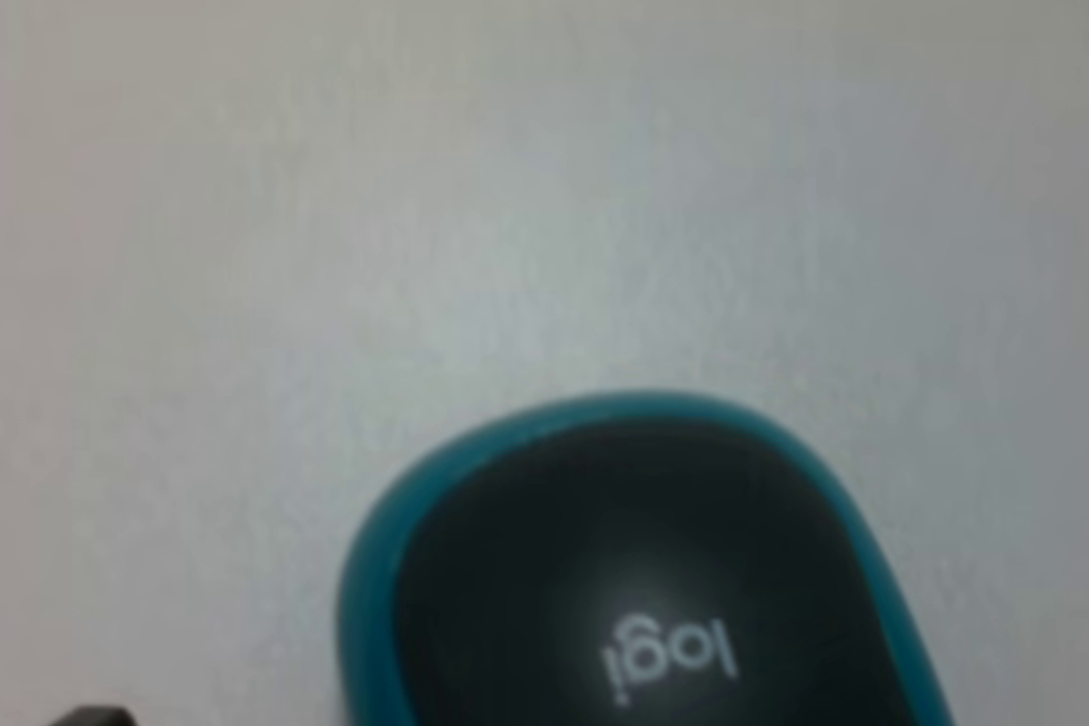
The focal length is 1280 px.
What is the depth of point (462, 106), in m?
0.164
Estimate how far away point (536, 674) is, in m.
0.108
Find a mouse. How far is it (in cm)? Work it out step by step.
Pixel: (649, 722)
Edge pixels: (342, 674), (934, 674)
Size in the image = 934 - 342 = 592 px
True size ≈ 5.4 cm
Depth = focal length * true size / size in the image = 1280 * 5.4 / 592 = 11.7 cm
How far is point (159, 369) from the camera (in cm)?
15.0
